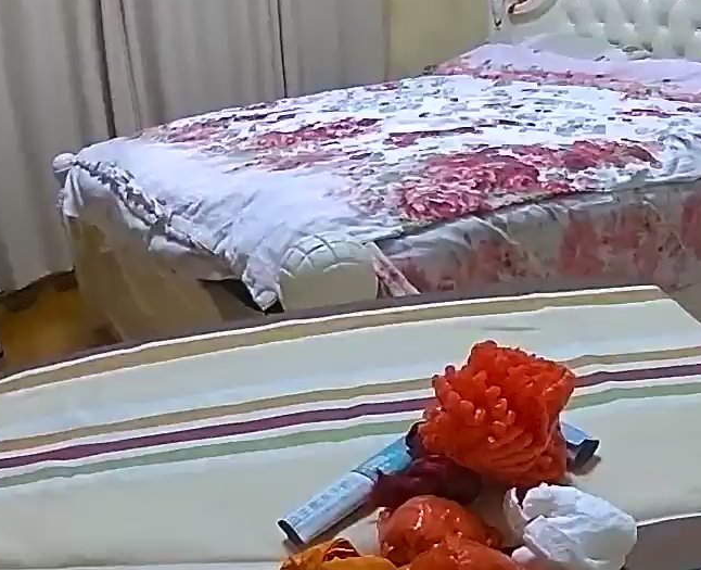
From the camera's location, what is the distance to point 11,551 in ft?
0.934

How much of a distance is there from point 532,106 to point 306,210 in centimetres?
91.9

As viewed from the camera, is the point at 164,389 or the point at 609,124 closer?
the point at 164,389

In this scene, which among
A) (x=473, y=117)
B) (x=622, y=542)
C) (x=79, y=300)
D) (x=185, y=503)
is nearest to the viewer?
(x=622, y=542)

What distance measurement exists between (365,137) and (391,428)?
87.6 cm

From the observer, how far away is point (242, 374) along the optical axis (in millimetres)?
417

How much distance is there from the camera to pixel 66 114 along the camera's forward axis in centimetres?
258.0

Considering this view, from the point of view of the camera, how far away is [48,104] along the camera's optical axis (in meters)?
2.529

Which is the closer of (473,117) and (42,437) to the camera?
(42,437)

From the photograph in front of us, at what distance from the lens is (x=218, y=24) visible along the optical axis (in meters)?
2.806

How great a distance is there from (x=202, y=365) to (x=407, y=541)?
25.1cm

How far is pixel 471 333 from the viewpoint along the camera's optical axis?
1.383 ft

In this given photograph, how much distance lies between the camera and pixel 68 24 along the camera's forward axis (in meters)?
2.478

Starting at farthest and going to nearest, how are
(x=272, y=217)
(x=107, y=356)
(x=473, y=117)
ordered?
1. (x=473, y=117)
2. (x=272, y=217)
3. (x=107, y=356)

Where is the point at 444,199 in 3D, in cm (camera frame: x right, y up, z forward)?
(10.4, 9.9, 75.3)

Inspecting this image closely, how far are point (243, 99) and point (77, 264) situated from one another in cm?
116.0

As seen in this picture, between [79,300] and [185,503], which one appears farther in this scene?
[79,300]

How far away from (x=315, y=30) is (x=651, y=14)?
1534 millimetres

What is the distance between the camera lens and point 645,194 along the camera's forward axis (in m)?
0.882

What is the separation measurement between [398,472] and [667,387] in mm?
161

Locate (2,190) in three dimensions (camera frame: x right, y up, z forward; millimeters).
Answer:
(-1453, 468, 2513)

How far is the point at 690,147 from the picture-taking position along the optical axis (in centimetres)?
100.3

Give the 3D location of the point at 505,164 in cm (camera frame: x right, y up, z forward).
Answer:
(19.3, 16.1, 84.1)
